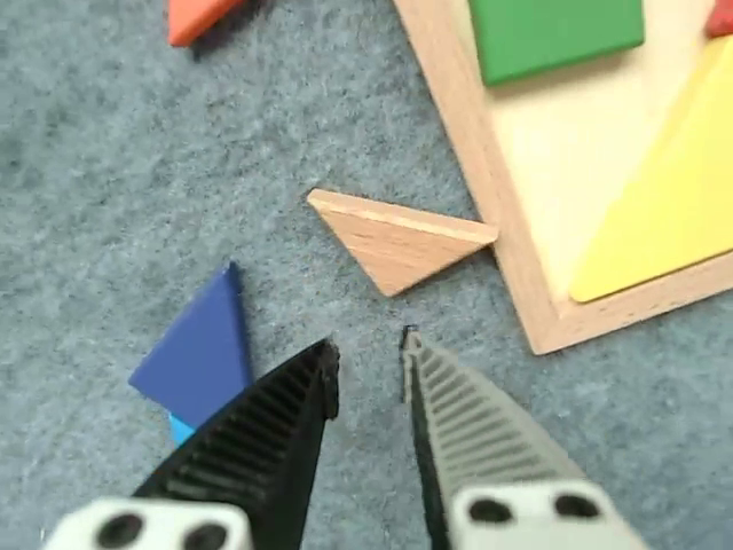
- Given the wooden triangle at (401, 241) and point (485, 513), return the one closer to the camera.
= point (485, 513)
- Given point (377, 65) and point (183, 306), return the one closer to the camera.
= point (377, 65)
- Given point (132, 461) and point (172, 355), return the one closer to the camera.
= point (172, 355)
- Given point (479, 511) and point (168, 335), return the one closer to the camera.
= point (479, 511)
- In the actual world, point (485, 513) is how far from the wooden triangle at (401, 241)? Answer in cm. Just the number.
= 7.2
